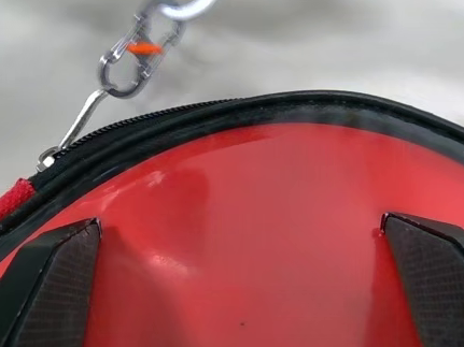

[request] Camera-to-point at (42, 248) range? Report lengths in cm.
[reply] 7.6cm
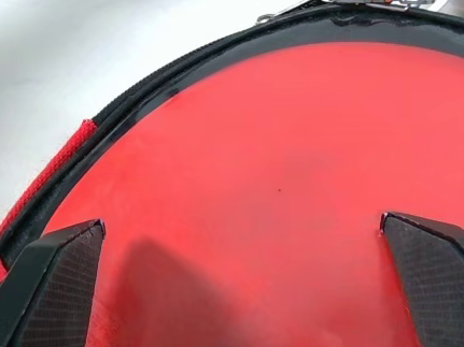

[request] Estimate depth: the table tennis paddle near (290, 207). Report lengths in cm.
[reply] 11.4cm
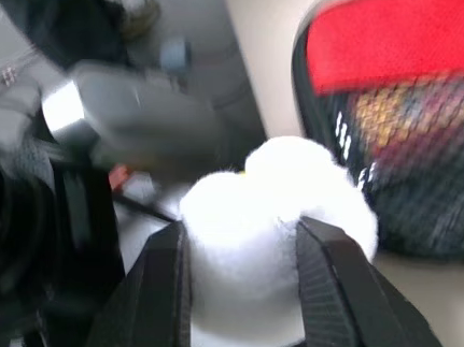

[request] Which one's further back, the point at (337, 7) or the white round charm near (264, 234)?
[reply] the point at (337, 7)
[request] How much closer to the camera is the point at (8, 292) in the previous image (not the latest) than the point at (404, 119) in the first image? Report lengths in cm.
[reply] 6.1cm
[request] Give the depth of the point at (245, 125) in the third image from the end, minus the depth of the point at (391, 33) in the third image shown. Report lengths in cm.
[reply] -6.3cm
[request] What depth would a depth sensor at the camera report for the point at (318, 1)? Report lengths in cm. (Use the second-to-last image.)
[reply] 18.6cm
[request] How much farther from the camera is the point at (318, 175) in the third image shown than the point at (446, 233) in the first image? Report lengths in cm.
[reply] 2.5cm
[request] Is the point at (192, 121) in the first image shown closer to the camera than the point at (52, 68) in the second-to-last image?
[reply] yes
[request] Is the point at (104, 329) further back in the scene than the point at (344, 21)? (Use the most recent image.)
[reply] no
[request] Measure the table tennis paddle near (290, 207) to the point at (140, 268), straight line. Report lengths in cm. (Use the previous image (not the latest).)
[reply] 4.2cm
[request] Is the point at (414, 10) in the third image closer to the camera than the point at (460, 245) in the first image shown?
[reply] no
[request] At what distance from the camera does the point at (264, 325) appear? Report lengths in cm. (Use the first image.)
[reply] 9.3cm
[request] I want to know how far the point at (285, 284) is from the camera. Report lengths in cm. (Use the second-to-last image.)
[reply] 10.2cm
